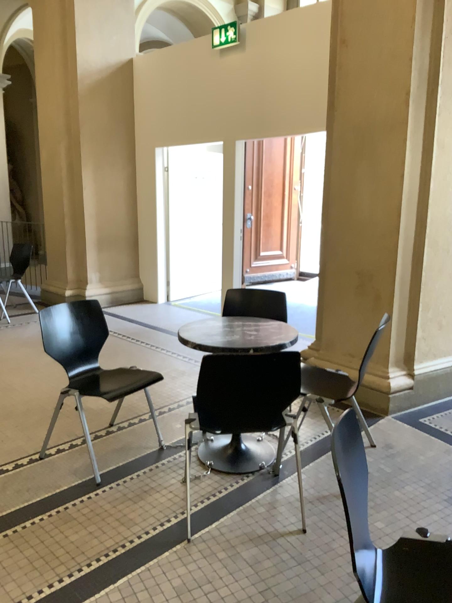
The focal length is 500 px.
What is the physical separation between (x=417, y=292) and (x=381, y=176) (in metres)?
0.81

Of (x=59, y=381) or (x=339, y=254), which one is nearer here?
(x=339, y=254)

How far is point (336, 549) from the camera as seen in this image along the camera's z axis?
2.06 m

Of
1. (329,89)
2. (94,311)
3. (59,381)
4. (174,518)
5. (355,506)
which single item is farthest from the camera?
(59,381)

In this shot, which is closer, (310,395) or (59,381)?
(310,395)

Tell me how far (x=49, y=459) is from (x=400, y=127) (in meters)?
2.84

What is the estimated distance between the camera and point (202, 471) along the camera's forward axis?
265cm

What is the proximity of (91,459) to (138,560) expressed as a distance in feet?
2.27

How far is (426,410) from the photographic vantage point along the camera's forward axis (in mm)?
3383

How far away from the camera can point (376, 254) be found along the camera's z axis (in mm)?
3363

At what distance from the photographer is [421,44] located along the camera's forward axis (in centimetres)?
307

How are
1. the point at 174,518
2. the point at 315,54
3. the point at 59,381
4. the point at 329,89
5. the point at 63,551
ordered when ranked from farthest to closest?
the point at 315,54, the point at 59,381, the point at 329,89, the point at 174,518, the point at 63,551

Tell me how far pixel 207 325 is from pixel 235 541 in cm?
116

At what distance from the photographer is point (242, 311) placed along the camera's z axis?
3225 millimetres

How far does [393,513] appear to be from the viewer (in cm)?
230

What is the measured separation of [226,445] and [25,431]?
129cm

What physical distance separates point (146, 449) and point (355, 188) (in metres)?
2.14

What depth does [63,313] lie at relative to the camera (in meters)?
2.76

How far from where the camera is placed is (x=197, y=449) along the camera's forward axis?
2.76 m

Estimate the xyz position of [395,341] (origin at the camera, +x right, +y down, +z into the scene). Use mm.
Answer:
(1158, 287, 3465)

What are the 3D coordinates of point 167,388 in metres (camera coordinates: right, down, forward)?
(-0.45, 0.67, 3.78)

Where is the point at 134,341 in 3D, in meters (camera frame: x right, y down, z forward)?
(-0.88, 0.40, 4.77)
